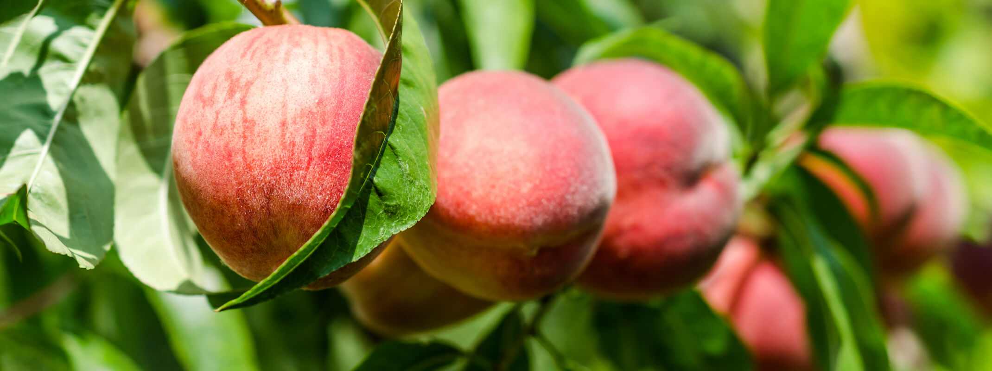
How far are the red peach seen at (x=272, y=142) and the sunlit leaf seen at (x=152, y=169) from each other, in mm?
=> Looks like 92 mm.
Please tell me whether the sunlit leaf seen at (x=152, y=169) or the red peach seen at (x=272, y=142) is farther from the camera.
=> It's the sunlit leaf.
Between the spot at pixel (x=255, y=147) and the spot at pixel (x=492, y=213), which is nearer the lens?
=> Closer: the spot at pixel (x=255, y=147)
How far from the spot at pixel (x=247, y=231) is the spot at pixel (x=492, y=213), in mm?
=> About 74 mm.
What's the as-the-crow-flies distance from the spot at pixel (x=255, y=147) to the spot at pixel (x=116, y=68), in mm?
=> Around 106 mm.
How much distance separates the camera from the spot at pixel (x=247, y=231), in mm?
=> Somewhere near 249 mm.
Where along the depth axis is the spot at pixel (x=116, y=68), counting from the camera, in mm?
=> Maybe 318 mm.
